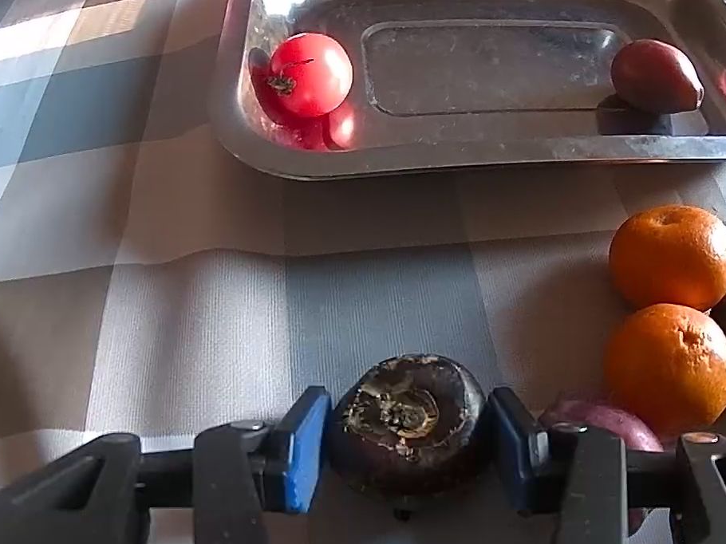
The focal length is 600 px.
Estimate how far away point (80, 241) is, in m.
0.195
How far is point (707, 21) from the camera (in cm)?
26.9
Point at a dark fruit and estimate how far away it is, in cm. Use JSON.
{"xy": [405, 435], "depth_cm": 13.1}
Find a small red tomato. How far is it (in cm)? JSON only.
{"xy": [312, 71], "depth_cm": 21.6}
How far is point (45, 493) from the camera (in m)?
0.070
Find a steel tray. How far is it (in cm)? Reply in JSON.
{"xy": [480, 38], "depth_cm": 27.1}
